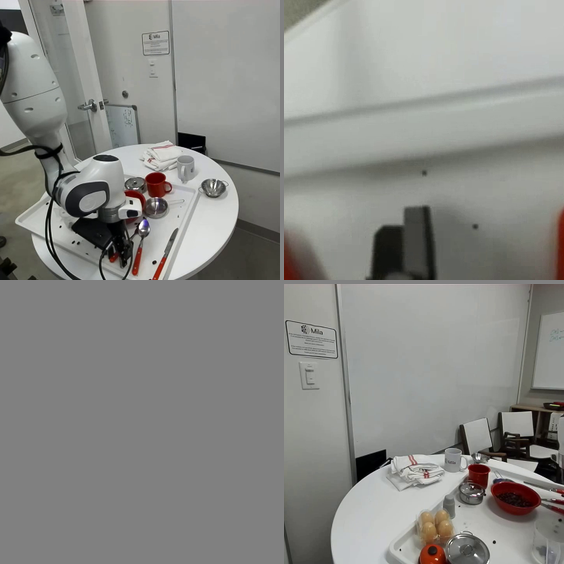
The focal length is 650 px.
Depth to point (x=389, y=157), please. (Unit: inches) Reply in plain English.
From the lens, point (x=389, y=157) is about 5.6 inches away.

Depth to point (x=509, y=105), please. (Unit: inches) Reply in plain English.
The z-distance from the camera to point (x=509, y=105) is 5.5 inches.

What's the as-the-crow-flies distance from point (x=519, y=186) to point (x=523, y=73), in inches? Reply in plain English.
The Euclidean distance from point (x=519, y=186) to point (x=523, y=73) measures 1.1 inches.

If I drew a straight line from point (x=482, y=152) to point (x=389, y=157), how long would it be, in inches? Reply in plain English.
The segment joining point (x=482, y=152) and point (x=389, y=157) has a length of 1.2 inches.

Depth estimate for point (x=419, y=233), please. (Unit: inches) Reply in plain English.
Relative to the camera, point (x=419, y=233) sits at a depth of 5.8 inches.

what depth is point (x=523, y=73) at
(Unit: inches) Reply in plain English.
The camera is separated from point (x=523, y=73) by 6.4 inches.

